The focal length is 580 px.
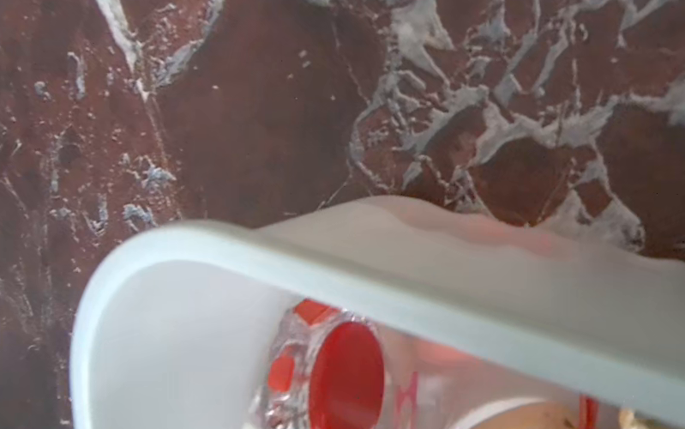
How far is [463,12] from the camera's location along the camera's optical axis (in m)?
0.136

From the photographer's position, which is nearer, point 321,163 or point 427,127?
point 427,127

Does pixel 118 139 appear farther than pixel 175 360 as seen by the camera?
Yes

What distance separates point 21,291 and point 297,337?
21.1 centimetres

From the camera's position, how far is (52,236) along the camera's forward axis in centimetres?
28.2

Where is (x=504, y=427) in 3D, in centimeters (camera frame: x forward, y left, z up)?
(14.5, -4.1, -5.0)

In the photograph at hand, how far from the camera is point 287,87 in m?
0.178

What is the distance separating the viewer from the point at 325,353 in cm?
14.0

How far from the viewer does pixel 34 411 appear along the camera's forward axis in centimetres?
33.3

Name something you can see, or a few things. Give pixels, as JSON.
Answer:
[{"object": "orange watch", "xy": [347, 399]}]

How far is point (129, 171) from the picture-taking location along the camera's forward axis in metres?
0.238

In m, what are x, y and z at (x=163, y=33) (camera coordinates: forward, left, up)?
(0.207, 0.054, 0.055)

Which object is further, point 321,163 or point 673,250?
point 321,163

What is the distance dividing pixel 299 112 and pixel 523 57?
7.3 centimetres

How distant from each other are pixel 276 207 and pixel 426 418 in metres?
0.076

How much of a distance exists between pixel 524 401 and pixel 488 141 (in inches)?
2.40

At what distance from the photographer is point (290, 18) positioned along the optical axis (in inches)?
6.74

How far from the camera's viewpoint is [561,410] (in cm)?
13.4
